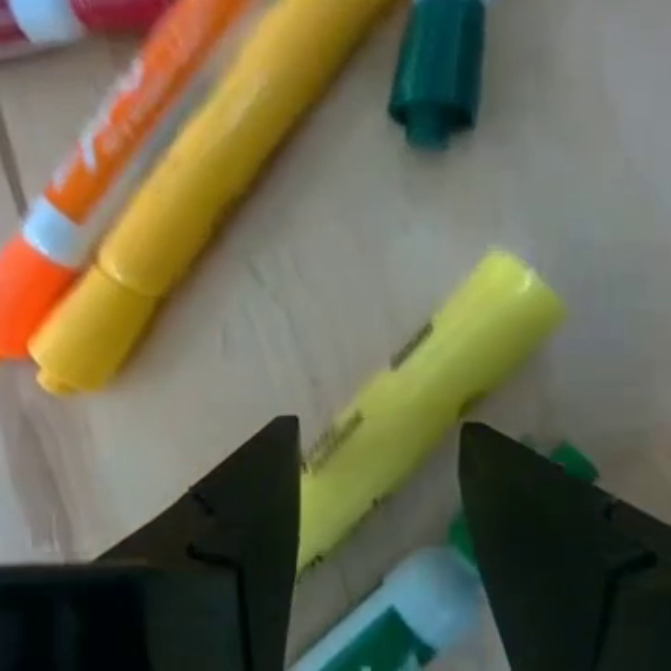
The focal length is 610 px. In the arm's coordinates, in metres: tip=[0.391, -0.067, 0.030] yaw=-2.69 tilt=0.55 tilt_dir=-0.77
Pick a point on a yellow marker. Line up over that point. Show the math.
Yellow marker: at (420, 396)
Spot straight below the gripper: (390, 446)
Offset right in the picture: about 0.007 m
Offset up in the picture: about 0.009 m
Picture right, in the arm's axes = (cos(yaw), sin(yaw)) = (cos(-2.69), sin(-2.69)) = (-0.900, -0.436)
Picture up, in the arm's axes = (-sin(yaw), cos(yaw)) = (0.436, -0.900)
Move = offset right * picture right + offset up * picture up = 0.007 * (-0.900, -0.436) + 0.009 * (0.436, -0.900) = (-0.002, -0.011) m
New position = tip + move = (0.391, -0.067) + (-0.002, -0.011) = (0.389, -0.078) m
Length of the move = sqrt((-0.002)^2 + (-0.011)^2) = 0.011 m
Already lined up (within 0.02 m)? 0.011 < 0.02, so yes
